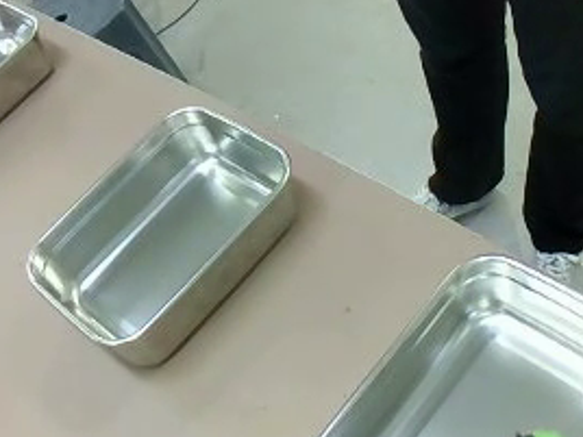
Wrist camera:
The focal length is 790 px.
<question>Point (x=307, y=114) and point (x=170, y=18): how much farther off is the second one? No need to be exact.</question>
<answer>0.4 m</answer>
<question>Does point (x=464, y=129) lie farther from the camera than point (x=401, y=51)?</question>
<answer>no</answer>
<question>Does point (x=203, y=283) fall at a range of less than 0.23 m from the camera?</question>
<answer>no</answer>
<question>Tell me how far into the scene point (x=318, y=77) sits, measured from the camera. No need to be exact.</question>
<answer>2.0 m</answer>
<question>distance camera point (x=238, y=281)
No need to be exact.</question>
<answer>0.5 m</answer>
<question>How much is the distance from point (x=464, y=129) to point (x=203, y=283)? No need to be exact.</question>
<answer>1.0 m</answer>
